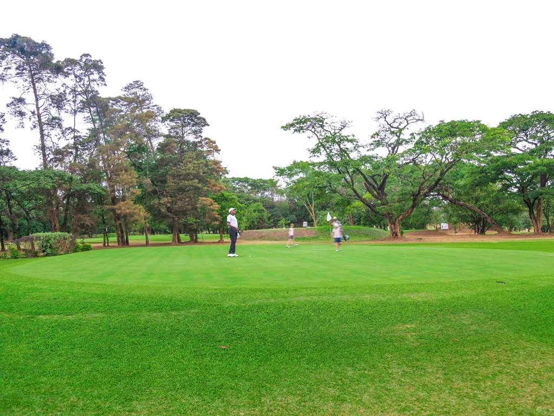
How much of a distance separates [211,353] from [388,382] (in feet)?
7.37

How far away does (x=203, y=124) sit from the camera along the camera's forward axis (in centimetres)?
4300

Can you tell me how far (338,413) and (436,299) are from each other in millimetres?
3341

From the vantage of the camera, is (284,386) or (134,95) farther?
(134,95)

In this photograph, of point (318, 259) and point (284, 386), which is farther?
point (318, 259)

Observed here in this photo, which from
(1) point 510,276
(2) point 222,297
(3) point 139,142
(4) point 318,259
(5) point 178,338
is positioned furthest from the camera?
(3) point 139,142

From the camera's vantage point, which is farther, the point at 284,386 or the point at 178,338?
the point at 178,338

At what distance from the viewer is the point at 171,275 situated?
314 inches

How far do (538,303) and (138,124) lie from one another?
39.8 metres

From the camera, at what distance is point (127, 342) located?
4.75 m

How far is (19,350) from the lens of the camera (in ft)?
15.1

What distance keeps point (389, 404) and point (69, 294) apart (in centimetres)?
563

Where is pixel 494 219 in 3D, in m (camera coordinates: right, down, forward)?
(32.46, 1.65, 50.50)

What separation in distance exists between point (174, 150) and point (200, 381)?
40043 millimetres

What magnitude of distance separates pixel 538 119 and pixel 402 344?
139 feet

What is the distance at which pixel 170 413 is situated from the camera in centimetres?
348

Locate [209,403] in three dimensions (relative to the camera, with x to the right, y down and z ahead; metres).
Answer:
(-0.72, 2.09, 3.63)

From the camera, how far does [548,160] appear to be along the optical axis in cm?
3278

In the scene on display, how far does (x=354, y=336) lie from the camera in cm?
495

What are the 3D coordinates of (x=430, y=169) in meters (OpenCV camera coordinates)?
(14.83, -3.69, 32.75)

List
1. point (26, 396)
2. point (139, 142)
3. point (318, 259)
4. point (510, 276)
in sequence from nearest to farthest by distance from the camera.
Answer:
point (26, 396) → point (510, 276) → point (318, 259) → point (139, 142)

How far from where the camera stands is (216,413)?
11.5 ft

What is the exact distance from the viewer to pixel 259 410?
3.54 metres
